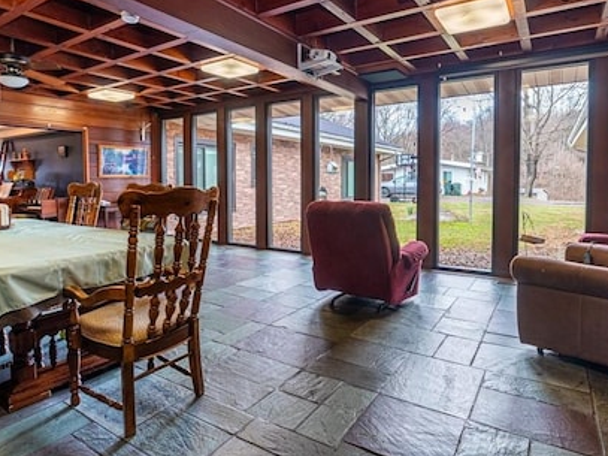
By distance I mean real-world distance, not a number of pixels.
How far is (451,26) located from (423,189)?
7.23 feet

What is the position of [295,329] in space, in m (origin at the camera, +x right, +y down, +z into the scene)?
(-0.08, 0.81, 3.28)

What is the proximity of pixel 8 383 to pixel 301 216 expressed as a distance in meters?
4.84

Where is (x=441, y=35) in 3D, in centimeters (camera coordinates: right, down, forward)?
(135, -190, 390)

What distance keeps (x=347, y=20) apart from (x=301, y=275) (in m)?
2.93

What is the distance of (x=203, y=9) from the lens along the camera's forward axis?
2957 mm

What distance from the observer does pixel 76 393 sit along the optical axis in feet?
7.05

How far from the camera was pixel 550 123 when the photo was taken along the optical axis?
15.8 feet

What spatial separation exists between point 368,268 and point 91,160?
6.03 meters

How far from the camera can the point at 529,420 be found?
209 cm

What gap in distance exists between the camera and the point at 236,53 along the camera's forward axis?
11.3 feet

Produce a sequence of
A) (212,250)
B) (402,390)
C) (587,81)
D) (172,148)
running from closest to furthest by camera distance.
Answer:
(402,390) < (587,81) < (212,250) < (172,148)

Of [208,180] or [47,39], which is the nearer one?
[47,39]

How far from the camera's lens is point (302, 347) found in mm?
2932

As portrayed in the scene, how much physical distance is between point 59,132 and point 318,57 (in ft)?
21.8

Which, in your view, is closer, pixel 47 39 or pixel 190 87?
pixel 47 39

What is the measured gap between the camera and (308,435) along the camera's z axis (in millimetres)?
1952

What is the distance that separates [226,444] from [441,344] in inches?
69.1

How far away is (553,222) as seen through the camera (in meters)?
4.99

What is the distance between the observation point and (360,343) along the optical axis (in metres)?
3.02

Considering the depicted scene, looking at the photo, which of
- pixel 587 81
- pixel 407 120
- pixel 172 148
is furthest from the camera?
pixel 172 148

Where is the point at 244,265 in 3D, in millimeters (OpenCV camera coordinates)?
(-847, 512, 5665)

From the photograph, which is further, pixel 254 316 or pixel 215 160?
pixel 215 160
